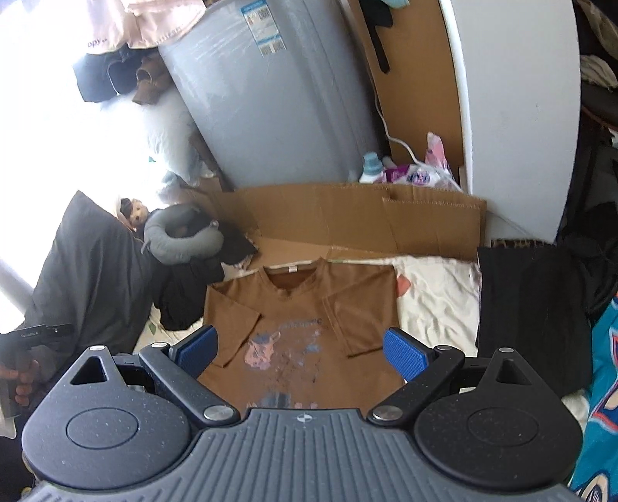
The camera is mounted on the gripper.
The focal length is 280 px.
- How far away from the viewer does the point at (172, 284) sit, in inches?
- That's 37 in.
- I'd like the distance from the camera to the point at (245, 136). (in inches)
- Approximately 32 in.
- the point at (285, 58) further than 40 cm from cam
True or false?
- True.
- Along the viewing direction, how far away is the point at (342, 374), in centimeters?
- I'd say 62 cm.
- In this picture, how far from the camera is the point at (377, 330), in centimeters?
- It's 66 cm away.
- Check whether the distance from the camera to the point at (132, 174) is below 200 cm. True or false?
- True.
